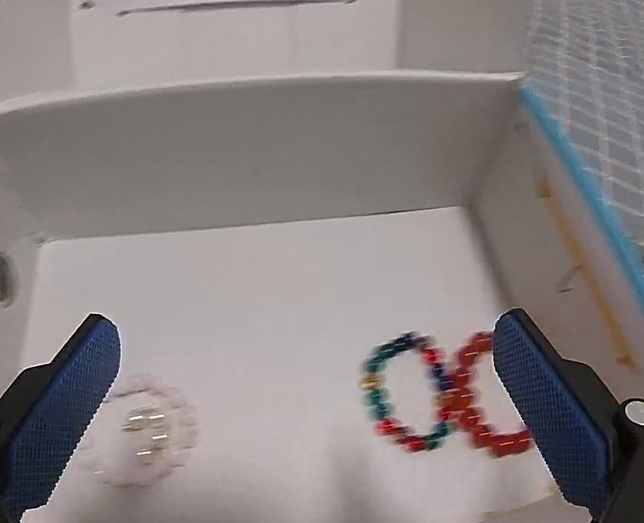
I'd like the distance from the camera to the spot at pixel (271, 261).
30.7 cm

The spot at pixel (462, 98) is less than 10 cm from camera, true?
no

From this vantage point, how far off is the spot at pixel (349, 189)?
30.6 cm

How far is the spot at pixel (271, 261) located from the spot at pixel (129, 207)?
10.0 cm

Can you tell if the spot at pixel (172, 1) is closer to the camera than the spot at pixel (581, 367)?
no

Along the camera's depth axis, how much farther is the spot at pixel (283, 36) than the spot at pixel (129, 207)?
13.7 cm

